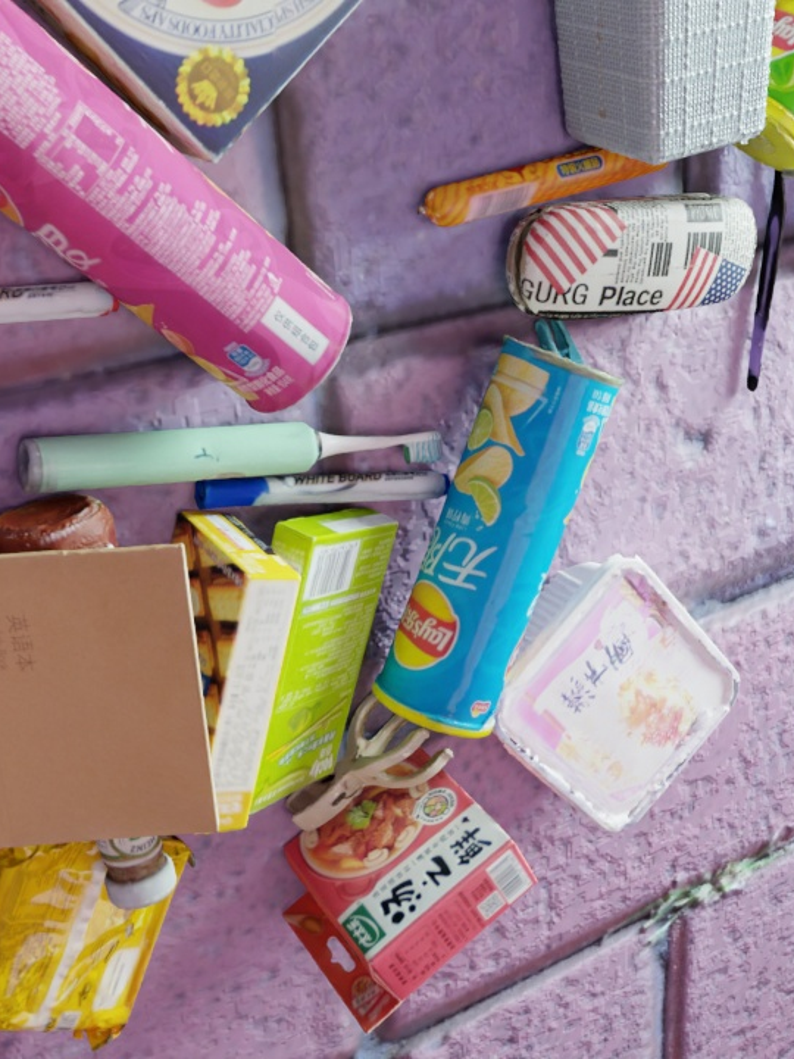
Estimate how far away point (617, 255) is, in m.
0.73
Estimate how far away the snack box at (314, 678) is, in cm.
71.9
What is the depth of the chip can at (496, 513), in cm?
73.8
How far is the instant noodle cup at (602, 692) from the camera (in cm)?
85.3
